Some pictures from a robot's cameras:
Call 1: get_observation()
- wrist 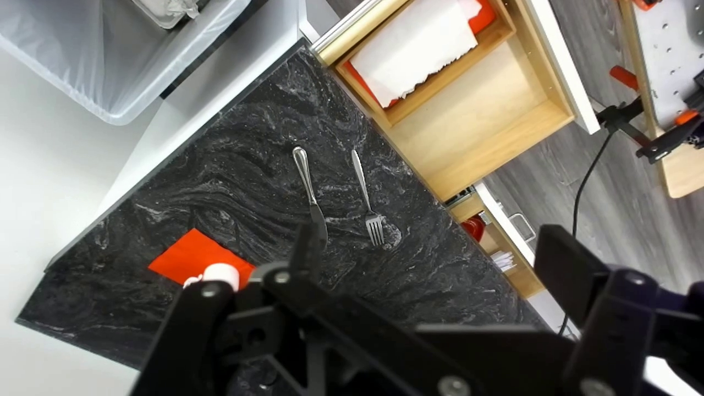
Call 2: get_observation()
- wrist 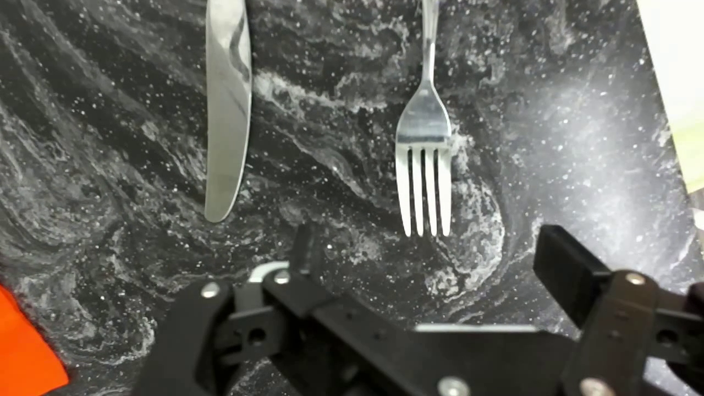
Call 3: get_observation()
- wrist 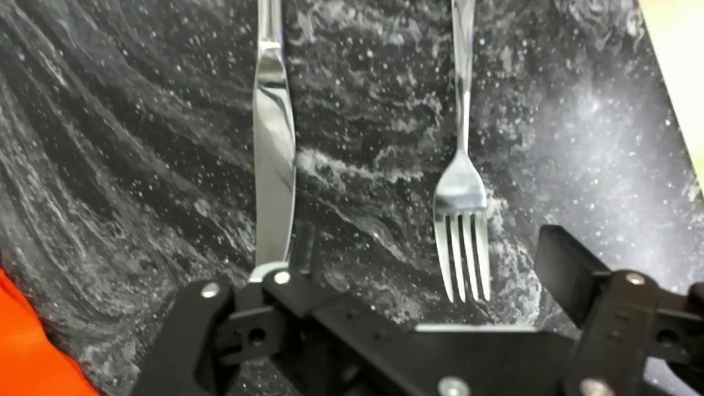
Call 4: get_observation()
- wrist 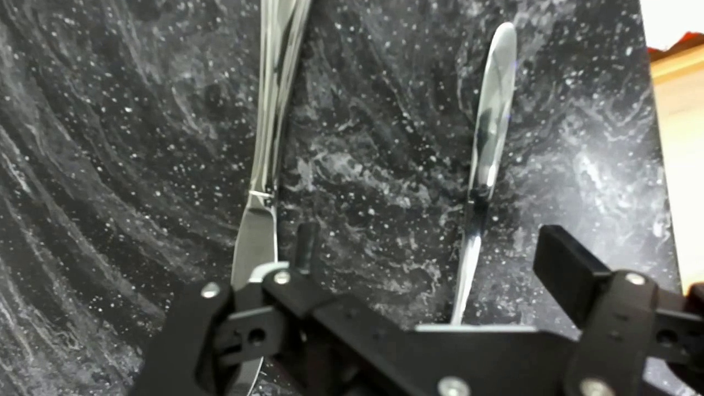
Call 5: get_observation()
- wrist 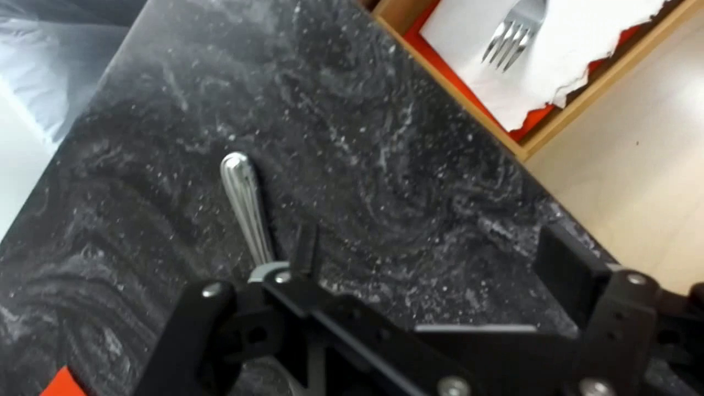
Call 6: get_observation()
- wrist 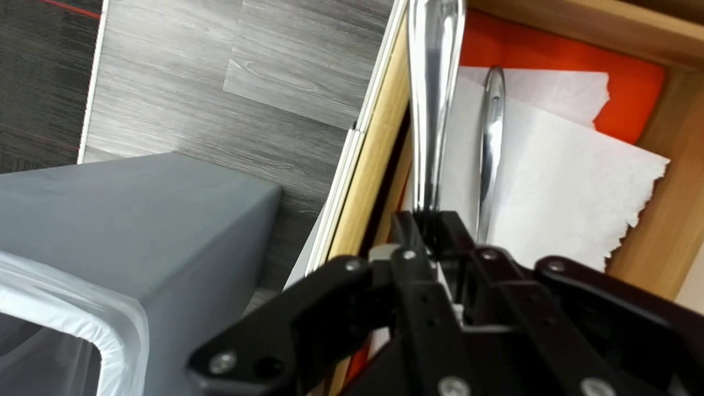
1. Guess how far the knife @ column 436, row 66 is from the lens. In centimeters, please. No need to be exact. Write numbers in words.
Fifteen centimetres
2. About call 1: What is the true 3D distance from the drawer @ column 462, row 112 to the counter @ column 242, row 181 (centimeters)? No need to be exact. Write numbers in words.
Forty-four centimetres
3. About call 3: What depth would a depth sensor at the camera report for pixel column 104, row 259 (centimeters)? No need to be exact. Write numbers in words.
Twenty-two centimetres
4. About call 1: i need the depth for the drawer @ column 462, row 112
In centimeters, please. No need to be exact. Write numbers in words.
Seventy-eight centimetres
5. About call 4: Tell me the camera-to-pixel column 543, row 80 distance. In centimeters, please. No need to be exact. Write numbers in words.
Sixteen centimetres
